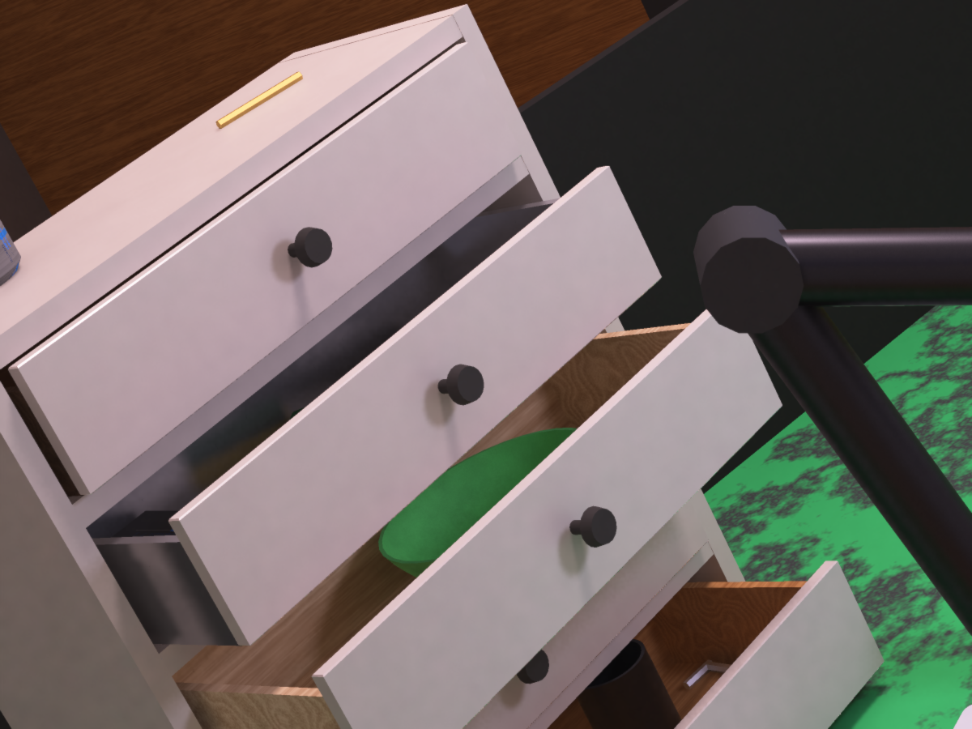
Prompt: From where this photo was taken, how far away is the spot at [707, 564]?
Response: 1.92 m.

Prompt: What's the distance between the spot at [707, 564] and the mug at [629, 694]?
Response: 0.16 m.

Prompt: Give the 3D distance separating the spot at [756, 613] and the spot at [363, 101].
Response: 0.53 m.

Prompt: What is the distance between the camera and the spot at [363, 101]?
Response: 1.70 m.

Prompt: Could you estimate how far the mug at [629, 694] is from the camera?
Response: 1.81 m.

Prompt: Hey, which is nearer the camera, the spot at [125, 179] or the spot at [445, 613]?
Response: The spot at [445, 613].

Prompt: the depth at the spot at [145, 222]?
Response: 1.59 m.

